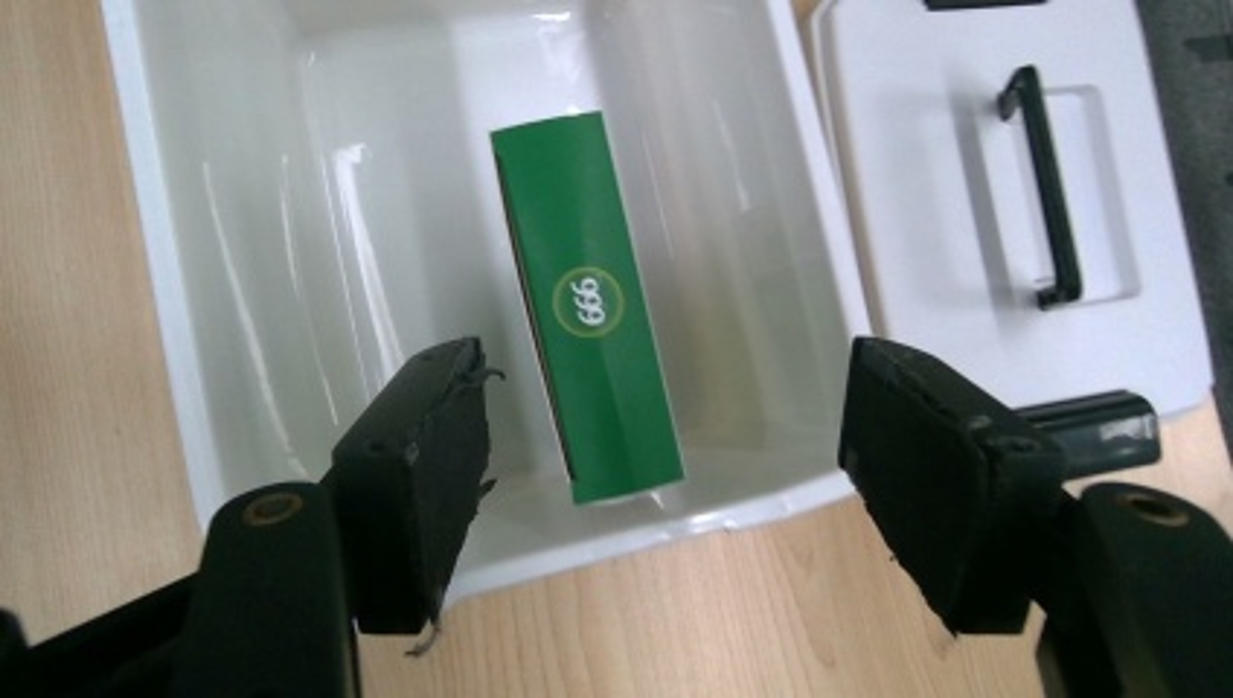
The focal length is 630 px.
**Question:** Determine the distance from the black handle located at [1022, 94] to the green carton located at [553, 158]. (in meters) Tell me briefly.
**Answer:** My estimate is 0.232 metres.

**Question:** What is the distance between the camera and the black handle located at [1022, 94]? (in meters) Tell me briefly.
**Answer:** Roughly 0.270 metres from the viewpoint.

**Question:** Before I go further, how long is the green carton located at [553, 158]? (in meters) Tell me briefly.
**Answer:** About 0.090 metres.

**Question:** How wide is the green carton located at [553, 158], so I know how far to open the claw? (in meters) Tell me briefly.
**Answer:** My estimate is 0.026 metres.

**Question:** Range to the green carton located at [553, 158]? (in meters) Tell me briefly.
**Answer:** 0.152 metres or so.

